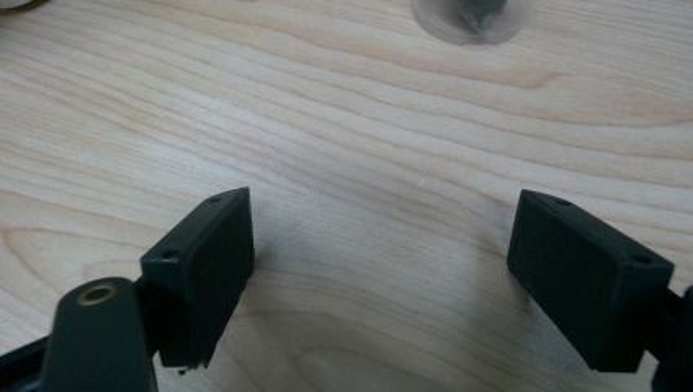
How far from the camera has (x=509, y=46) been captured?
0.479 feet

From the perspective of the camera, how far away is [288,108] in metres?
0.131

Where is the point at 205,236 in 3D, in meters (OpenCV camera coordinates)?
(-0.027, 0.008, 0.068)

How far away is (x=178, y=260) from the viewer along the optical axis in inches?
2.34

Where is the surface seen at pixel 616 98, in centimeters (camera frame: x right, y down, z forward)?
(10.2, -3.6, 13.2)

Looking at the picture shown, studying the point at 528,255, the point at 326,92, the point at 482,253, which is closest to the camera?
the point at 528,255

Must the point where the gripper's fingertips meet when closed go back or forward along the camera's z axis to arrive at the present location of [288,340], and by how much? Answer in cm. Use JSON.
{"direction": "back", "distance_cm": 1.8}

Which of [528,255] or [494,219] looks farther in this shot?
[494,219]

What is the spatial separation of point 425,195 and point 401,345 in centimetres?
4.6

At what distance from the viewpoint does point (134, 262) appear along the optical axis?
4.13 inches

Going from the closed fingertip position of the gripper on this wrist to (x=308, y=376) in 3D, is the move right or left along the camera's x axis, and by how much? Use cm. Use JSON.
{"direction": "left", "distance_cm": 1.9}

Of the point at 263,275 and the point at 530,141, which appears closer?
the point at 263,275

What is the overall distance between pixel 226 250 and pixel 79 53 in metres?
0.132

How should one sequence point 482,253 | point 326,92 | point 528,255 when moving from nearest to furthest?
point 528,255 → point 482,253 → point 326,92

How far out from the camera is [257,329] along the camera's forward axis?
96 mm

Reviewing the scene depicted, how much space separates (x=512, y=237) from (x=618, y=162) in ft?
0.186

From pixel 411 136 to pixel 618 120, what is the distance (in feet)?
0.251

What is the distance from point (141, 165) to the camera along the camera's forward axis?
12.1 centimetres

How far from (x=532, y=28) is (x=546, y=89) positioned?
35mm

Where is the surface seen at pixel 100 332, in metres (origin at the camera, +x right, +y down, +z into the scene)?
(-0.035, 0.020, 0.051)

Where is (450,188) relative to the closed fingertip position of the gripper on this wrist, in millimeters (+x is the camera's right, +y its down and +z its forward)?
(25, -9, 2)

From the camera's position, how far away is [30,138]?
0.126m

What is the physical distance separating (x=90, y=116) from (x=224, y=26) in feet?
0.213

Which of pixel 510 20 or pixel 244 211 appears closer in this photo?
pixel 244 211

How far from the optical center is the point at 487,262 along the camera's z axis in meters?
0.103

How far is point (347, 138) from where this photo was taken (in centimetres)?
12.5

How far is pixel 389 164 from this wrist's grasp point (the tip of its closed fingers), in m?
0.019
